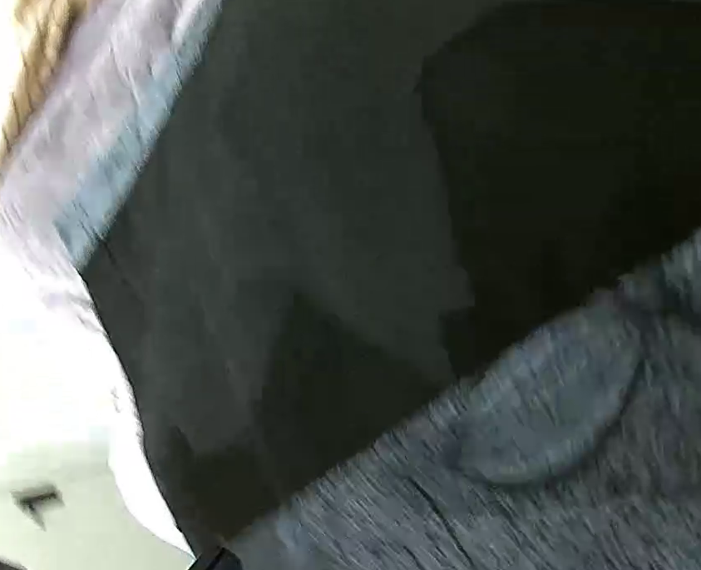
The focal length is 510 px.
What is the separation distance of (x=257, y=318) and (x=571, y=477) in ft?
0.428

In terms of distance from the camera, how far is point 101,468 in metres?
1.797

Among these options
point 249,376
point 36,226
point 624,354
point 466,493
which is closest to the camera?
point 624,354

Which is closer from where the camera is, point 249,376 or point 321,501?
point 321,501

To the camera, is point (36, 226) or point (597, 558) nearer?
point (597, 558)

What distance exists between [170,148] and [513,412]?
281mm

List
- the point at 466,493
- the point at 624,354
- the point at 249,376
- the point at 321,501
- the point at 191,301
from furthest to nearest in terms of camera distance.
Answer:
the point at 191,301 → the point at 249,376 → the point at 321,501 → the point at 466,493 → the point at 624,354

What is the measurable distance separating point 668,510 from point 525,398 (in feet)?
0.117

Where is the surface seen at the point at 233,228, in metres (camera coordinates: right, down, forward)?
(-0.049, -0.024, 0.207)

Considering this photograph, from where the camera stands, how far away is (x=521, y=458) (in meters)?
0.095

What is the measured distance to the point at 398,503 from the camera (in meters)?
0.125

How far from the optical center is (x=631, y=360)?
7.6 cm

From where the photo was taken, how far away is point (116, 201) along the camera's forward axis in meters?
0.370

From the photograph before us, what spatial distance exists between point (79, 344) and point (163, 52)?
0.291 meters

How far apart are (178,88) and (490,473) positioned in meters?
0.299

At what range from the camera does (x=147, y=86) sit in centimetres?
32.4

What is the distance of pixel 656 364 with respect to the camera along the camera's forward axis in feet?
0.239

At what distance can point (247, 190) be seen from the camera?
0.194m

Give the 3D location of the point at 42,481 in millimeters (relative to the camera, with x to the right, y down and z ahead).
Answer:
(-1239, 651, 1616)

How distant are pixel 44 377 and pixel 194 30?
5.276 ft

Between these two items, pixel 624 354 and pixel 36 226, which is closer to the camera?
pixel 624 354

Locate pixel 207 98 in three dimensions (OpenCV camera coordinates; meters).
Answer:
(-0.076, -0.098, 0.245)

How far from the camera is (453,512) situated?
0.363ft
